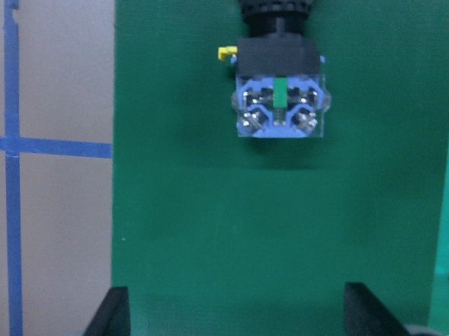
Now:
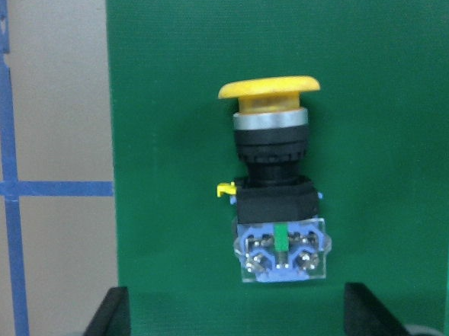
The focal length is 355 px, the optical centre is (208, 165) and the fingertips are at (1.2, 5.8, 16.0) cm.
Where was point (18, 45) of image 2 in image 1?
[28, 1]
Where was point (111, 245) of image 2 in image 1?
[108, 215]
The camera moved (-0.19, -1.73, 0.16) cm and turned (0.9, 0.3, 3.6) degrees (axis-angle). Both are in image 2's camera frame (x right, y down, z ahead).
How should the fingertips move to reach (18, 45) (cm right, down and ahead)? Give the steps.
Same point in image 1: (28, 1)
Lens distortion: small
Without the rotation = (28, 1) rotated by (-0.9, -0.3, -3.6) degrees = (17, 19)
Shift in y = 19 - 45 = -26 px
Pixels from centre = 19 - 165 = -146 px
Depth = (focal length · move down - pixels from centre · move ahead) / shift = (355 · (-1.73) - (-146) · 0.16) / (-26) = (-614.15 - (-23.36)) / (-26) = -590.79 / (-26) = 22.7 cm
Right of the camera = (x - centre x) · depth / focal length = (18 - 208) · 22.7 / 355 = -12.1 cm
Down from the camera = (y - centre y) · depth / focal length = (45 - 165) · 22.7 / 355 = -7.7 cm
From the fingertips = (right, down, depth) - fingertips = (-12.1, -7.7, 22.7) - (1.2, 5.8, 16.0) = (-13.3, -13.5, 6.7) cm
Is that point where the fingertips would close? no
